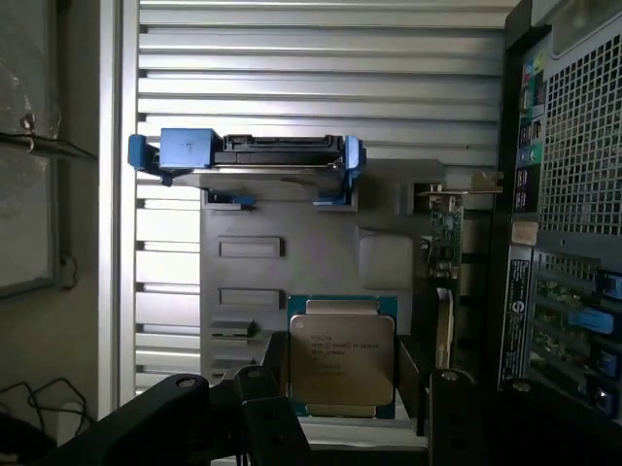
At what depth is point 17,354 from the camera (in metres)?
1.252

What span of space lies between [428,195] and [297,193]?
10.2cm

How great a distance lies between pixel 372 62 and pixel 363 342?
27.7cm

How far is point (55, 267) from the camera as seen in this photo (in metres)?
1.130

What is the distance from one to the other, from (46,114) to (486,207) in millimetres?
1207

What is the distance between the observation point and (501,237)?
323 millimetres

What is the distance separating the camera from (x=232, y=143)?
0.194 metres

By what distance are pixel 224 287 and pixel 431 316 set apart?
0.585 ft

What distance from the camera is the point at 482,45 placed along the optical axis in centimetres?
33.2

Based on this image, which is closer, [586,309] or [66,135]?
[586,309]

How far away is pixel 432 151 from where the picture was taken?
34.1 cm

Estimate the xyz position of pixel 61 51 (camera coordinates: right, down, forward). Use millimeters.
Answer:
(-764, -572, 1163)

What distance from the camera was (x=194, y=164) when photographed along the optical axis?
18.9 centimetres

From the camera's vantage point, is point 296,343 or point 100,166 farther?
point 100,166

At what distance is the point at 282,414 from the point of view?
0.086 m

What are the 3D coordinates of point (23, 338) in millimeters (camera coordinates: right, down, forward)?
(-943, 332, 1245)

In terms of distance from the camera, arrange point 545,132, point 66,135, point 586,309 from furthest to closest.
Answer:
1. point 66,135
2. point 545,132
3. point 586,309

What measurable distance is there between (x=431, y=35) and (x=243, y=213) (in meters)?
0.229

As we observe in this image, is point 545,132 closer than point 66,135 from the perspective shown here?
Yes

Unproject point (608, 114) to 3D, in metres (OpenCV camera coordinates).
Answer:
(0.166, -0.069, 0.211)

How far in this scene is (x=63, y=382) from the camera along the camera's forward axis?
1245mm

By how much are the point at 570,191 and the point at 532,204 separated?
0.045 metres

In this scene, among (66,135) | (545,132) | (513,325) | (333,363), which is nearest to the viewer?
(333,363)
